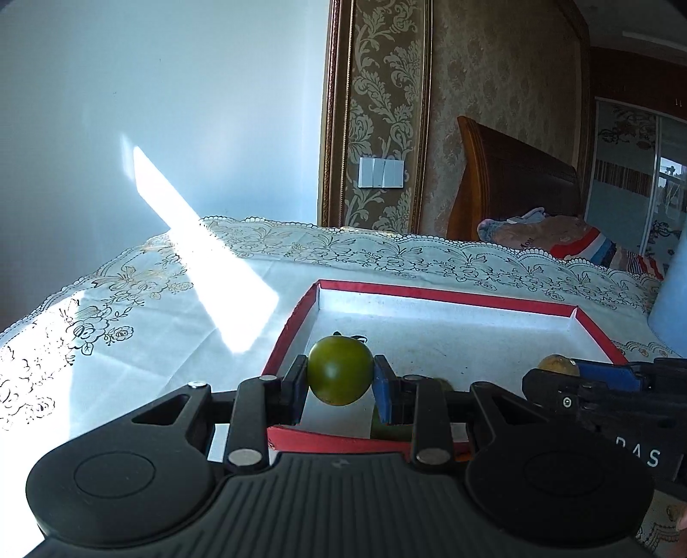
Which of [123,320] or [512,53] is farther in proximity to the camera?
[512,53]

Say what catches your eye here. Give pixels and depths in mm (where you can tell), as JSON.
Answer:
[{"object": "lace tablecloth", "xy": [129, 309]}, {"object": "round green fruit", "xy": [340, 370], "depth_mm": 134}, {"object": "wooden headboard", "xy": [515, 180], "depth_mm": 1300}, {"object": "pale blue kettle", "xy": [672, 301]}, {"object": "red tray", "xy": [442, 295], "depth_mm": 326}]

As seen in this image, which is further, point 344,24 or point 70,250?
point 344,24

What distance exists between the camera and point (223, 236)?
56.5 centimetres

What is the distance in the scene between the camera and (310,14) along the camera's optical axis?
645mm

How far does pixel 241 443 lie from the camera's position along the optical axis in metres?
0.065

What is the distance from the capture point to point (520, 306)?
0.319 meters

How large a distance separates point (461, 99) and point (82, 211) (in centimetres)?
134.3

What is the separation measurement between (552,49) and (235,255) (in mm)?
2433

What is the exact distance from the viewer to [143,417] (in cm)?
7.2

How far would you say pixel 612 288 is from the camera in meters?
0.465

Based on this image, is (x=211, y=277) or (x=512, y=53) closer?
(x=211, y=277)

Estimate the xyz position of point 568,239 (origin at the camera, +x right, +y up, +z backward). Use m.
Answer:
(1.056, 0.215, -1.199)

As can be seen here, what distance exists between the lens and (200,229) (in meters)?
0.596

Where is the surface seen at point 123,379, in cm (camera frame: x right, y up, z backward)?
(-17.8, -7.7, -21.2)

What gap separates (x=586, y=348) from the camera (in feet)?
0.911

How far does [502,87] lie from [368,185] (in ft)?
3.326

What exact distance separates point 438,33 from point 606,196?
2960 mm
